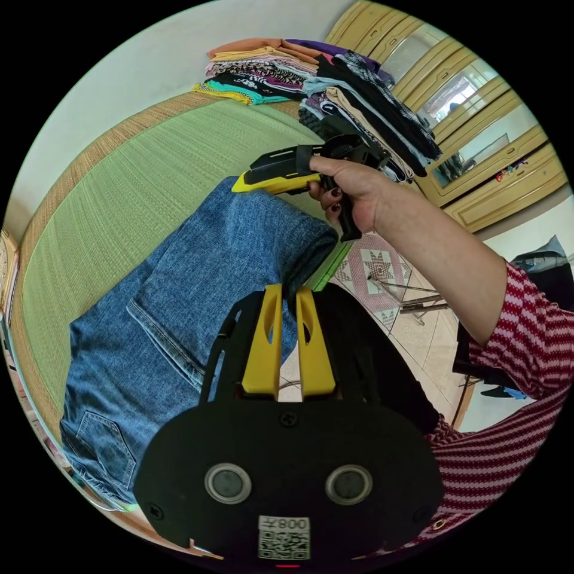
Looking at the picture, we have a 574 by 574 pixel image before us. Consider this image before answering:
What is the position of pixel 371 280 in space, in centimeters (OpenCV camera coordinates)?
(55.8, -9.4, 107.5)

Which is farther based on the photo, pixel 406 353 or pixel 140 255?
pixel 406 353

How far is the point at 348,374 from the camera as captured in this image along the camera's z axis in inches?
2.60

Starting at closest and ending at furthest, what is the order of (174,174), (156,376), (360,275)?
(156,376) → (174,174) → (360,275)

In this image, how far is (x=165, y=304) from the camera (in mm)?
211

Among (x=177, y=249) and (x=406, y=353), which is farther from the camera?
(x=406, y=353)

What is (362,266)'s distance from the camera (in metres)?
1.069

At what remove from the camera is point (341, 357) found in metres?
0.073

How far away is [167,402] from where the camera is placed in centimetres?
18.1

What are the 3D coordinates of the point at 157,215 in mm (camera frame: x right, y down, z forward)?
(-252, -149, 241)

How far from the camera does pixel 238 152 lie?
317 millimetres

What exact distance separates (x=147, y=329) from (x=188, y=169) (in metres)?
0.339

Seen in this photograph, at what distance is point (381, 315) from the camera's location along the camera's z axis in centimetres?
106.5

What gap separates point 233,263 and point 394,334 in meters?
1.263

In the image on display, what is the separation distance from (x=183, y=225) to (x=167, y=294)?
4.58 inches

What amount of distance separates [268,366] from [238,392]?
0.018m

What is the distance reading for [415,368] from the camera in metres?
1.135

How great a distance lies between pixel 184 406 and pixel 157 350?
0.307ft

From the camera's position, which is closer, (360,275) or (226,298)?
(226,298)

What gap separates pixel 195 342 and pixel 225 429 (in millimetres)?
207

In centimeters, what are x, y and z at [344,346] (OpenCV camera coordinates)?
(2.7, 2.6, 7.9)

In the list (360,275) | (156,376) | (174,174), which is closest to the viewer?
(156,376)

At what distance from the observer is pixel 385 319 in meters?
1.074
